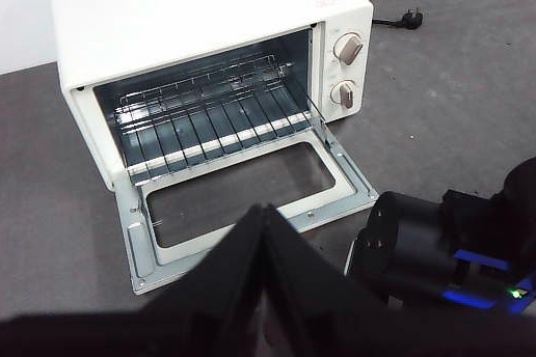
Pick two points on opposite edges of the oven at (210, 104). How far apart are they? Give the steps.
Real span: about 35.6 cm
Edges: (88, 148), (368, 48)
Span in the image = sqrt((368 - 88)^2 + (148 - 48)^2) = 297 px
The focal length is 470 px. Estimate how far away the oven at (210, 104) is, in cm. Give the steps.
Distance = focal length * real span / span in the image = 470 * 35.6 / 297 = 56.3 cm
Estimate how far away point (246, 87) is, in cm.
71.0
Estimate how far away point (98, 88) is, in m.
0.547
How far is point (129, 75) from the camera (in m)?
0.498
